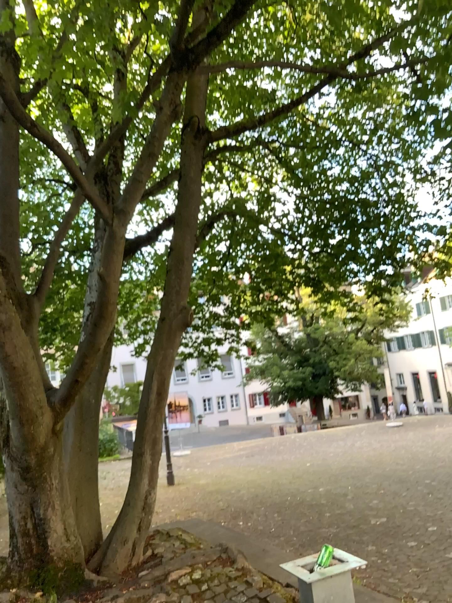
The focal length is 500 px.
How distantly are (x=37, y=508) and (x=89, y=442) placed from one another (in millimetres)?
797

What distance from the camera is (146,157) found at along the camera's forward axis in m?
3.07

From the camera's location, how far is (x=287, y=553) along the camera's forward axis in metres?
4.40

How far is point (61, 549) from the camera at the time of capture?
3.92 metres

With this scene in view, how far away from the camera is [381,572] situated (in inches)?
161

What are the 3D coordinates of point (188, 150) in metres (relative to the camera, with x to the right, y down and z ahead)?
(-0.33, -1.30, 4.53)

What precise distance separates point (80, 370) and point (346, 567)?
7.10ft

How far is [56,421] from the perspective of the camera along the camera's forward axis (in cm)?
372

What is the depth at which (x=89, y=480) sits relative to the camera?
448 centimetres

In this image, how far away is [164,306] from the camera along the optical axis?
4.38 meters

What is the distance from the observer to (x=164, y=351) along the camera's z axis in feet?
14.4

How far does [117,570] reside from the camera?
3.88m

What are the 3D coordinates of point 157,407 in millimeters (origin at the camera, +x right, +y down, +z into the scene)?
(-589, 986, 4418)

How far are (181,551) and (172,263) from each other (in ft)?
7.87

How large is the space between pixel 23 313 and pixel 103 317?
51cm

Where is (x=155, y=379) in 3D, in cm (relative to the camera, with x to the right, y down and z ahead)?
(-61, 74, 443)
